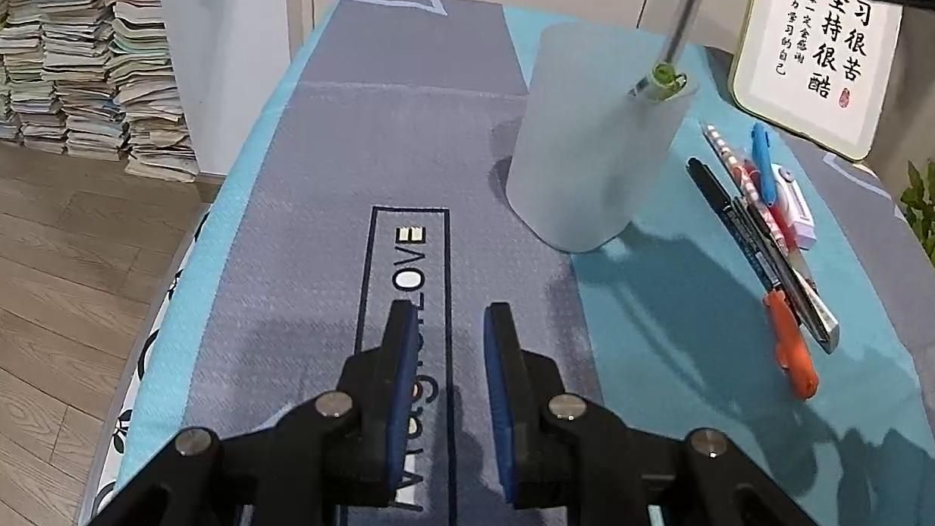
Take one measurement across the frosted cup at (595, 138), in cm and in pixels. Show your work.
Physical size ≈ 6.8 cm
Opposite edges: (522, 121), (665, 156)
Size in the image = √((665 - 522)² + (156 - 121)²) = 147 px
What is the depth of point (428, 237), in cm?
22.5
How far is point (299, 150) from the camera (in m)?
0.257
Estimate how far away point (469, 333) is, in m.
0.190
